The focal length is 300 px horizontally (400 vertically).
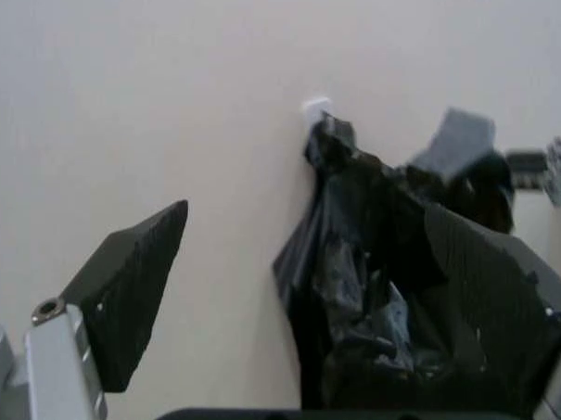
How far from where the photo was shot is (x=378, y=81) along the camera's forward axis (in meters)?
0.529

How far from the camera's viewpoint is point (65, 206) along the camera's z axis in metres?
0.411

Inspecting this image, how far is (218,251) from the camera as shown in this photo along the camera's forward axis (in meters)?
0.470

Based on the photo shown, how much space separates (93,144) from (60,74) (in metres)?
0.078

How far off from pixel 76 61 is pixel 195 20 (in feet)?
0.545

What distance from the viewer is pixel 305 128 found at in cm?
49.6

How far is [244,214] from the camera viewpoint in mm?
477

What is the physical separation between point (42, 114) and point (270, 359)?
42.6cm

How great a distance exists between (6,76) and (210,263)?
0.323m

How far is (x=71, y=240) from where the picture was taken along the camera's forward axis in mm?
415

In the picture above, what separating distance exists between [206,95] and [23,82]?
0.765 ft

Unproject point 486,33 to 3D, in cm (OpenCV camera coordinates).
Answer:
(40.5, -26.0, 58.8)

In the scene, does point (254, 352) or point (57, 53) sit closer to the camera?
point (57, 53)

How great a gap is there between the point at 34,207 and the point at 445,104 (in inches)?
26.89

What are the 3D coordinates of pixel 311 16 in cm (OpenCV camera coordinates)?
(5.0, -23.6, 48.9)

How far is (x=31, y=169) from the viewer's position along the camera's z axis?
15.72 inches

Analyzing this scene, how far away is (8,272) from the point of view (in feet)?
1.305

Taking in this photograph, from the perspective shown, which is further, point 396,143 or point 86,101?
point 396,143

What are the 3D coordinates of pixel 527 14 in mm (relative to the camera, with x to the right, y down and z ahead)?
(505, -300, 612)

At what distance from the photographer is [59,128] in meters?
0.405
